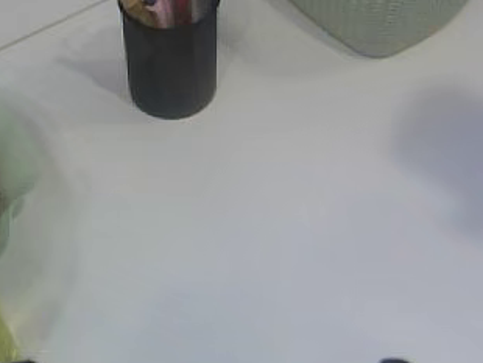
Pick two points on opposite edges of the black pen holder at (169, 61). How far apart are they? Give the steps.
True size ≈ 7.7 cm
Edge pixels: (124, 52), (216, 43)
Apparent size = √((216 - 124)² + (52 - 43)²) = 92 px
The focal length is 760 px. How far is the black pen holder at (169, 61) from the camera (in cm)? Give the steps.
Depth = focal length · true size / apparent size = 760 · 7.7 / 92 = 63.6 cm
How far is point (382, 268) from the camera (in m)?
0.584
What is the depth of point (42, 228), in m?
0.616
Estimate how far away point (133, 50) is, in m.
0.632
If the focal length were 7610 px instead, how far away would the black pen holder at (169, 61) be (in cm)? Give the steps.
Depth = focal length · true size / apparent size = 7610 · 7.7 / 92 = 636.9 cm
